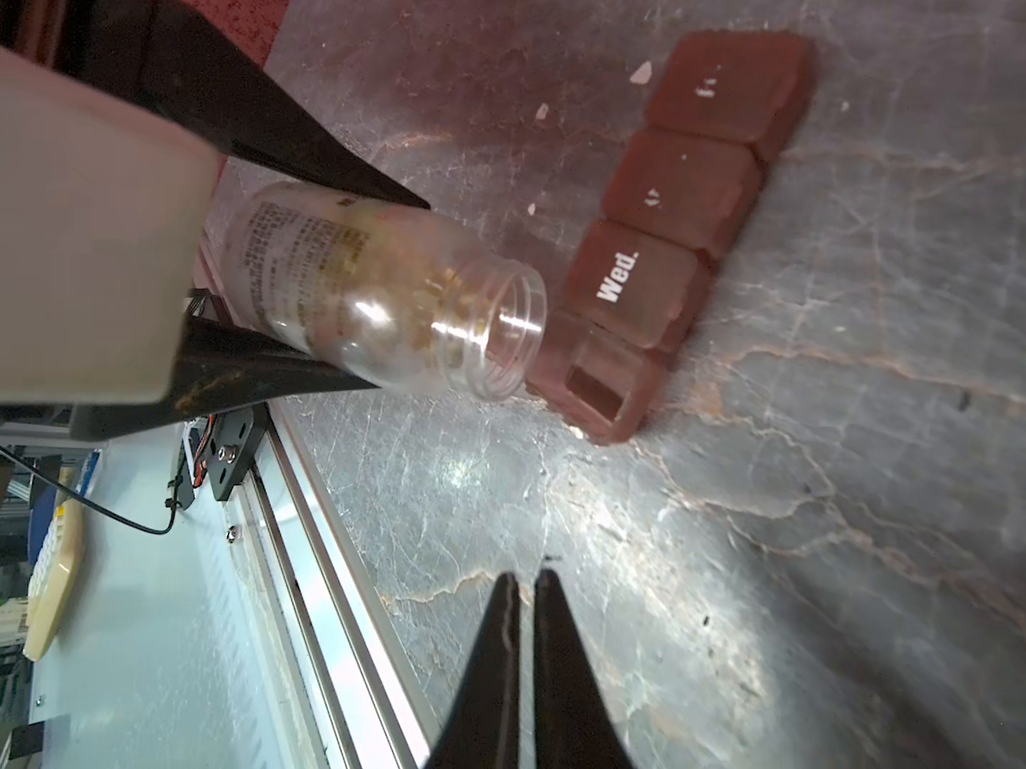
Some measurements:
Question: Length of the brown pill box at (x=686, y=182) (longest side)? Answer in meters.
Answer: 0.039 m.

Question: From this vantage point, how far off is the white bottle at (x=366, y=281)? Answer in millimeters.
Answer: 123 mm.

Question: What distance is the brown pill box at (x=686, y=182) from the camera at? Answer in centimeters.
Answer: 13.4 cm.

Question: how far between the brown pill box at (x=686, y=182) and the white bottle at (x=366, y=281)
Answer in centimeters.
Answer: 9.0 cm.

